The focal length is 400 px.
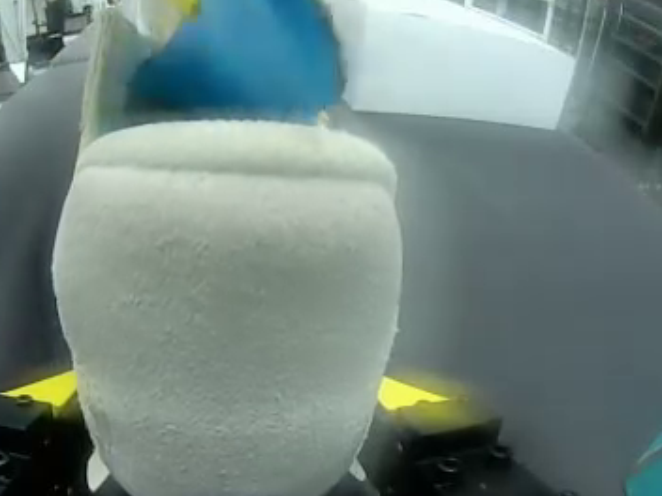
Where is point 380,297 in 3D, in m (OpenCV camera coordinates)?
(0.009, 0.009, 0.072)

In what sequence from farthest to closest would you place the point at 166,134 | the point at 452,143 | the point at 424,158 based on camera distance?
the point at 452,143 > the point at 424,158 > the point at 166,134

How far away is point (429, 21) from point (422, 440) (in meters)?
0.340

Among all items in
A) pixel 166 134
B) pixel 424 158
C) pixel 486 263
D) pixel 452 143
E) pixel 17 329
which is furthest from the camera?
pixel 452 143

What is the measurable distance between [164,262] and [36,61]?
100.98 inches

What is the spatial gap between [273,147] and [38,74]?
1.753 feet

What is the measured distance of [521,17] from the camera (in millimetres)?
3132

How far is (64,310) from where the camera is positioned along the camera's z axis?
6.1 centimetres

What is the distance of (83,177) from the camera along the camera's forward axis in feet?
0.192

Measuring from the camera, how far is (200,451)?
0.230ft

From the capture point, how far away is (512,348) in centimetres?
17.6

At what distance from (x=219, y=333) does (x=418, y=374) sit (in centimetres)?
11.7

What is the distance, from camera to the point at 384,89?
346 mm

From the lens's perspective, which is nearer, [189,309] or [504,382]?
[189,309]

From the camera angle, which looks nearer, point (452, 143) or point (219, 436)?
point (219, 436)

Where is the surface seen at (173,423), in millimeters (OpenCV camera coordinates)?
(-29, 35, 67)

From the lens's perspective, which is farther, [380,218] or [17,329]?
[17,329]

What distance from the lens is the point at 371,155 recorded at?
71 millimetres

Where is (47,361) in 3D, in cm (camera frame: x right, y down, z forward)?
(-11.0, 4.8, 12.5)

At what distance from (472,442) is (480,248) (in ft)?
0.545

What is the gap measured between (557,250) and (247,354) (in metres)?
0.248

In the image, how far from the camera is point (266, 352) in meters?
0.067

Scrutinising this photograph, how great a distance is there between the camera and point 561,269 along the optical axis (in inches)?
8.97
